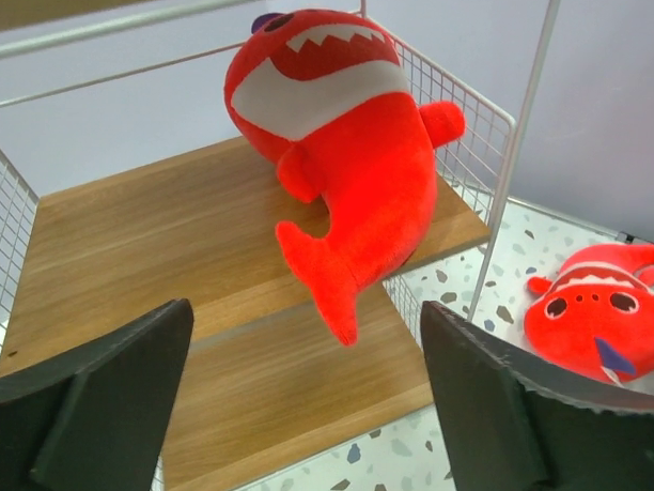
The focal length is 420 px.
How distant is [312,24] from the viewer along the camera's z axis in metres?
0.242

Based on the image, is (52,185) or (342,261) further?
(52,185)

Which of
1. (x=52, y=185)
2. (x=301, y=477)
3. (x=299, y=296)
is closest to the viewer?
(x=299, y=296)

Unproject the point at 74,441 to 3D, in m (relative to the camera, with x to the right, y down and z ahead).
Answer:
(-0.049, 0.038, 0.080)

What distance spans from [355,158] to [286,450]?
0.314 meters

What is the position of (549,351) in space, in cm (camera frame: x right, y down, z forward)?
(22.2, 10.5, 41.1)

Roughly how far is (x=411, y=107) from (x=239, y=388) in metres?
0.353

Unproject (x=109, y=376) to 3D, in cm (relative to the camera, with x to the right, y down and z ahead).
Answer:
(-4.9, 2.9, 9.3)

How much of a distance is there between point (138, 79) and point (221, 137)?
0.616 ft

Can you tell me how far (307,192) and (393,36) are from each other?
0.493ft

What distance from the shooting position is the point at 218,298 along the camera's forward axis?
0.239 metres

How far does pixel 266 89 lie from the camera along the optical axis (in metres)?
0.241

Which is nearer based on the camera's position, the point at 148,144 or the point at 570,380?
the point at 570,380

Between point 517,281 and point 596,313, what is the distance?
0.142 meters

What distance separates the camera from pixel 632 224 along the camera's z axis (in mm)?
581

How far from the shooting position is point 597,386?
7.8 cm

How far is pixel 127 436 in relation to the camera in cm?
10.2

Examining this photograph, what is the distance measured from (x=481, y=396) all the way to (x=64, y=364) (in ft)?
0.304

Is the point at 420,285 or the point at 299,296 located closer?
the point at 299,296

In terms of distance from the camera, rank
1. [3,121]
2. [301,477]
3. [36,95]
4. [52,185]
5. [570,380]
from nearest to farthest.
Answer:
1. [570,380]
2. [36,95]
3. [301,477]
4. [3,121]
5. [52,185]

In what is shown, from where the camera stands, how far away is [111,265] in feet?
0.883

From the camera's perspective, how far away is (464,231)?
0.815 ft

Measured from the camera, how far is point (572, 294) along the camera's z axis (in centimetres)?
40.7
